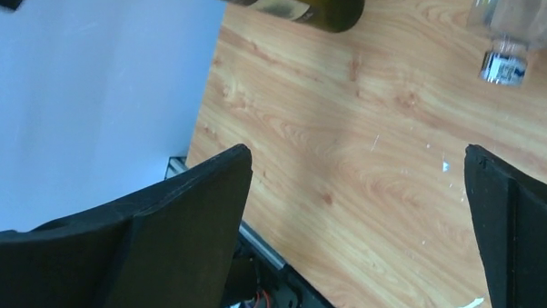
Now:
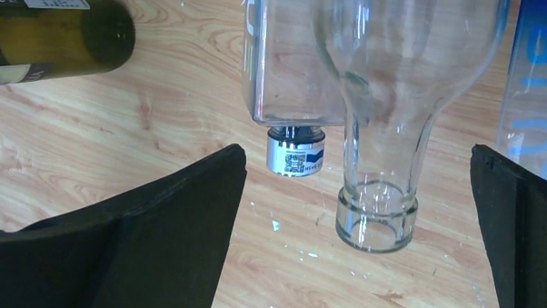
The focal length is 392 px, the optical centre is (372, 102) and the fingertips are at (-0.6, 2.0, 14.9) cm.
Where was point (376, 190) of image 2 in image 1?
out of view
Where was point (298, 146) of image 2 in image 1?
[510, 59]
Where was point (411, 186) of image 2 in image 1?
out of view
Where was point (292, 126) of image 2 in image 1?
[509, 42]
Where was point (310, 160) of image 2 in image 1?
[516, 73]
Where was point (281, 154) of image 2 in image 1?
[496, 64]
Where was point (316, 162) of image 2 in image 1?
[520, 77]
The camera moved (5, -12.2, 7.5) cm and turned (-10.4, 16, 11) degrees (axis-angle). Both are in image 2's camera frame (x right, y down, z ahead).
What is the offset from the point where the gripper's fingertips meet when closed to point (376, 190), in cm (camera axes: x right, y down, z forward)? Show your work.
Same point in image 1: out of view, so can't triangulate
Estimated depth: about 14.4 cm
Right of the camera = (x - centre x) * depth / focal length = (376 - 372) * 14.4 / 392 = 0.1 cm
Down from the camera = (y - centre y) * depth / focal length = (190 - 102) * 14.4 / 392 = 3.2 cm
From the fingertips = (right, down, depth) - fingertips = (0.1, 3.2, 14.4) - (-0.6, 2.0, 14.9) = (0.7, 1.2, -0.5) cm
If I closed now, would that point be between the fingertips? yes
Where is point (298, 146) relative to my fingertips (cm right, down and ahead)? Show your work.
Same point in image 1: (510, 59)
Lens distortion: small
Without the rotation = (510, 59) rotated by (10.4, -16, -11) degrees = (382, -26)
Parallax in y = -26 - 146 = -172 px
Pixels from centre = -26 - 102 = -128 px
Depth = (focal length * move down - pixels from centre * move ahead) / parallax = (392 * (-12.2) - (-128) * 7.5) / (-172) = (-4782.4 - (-960)) / (-172) = -3822.4 / (-172) = 22.2 cm
Right of the camera = (x - centre x) * depth / focal length = (298 - 372) * 22.2 / 392 = -4.2 cm
Down from the camera = (y - centre y) * depth / focal length = (146 - 102) * 22.2 / 392 = 2.5 cm
From the fingertips = (right, down, depth) - fingertips = (-4.2, 2.5, 22.2) - (-0.6, 2.0, 14.9) = (-3.6, 0.5, 7.3) cm
If I closed now, would that point be between the fingertips? no
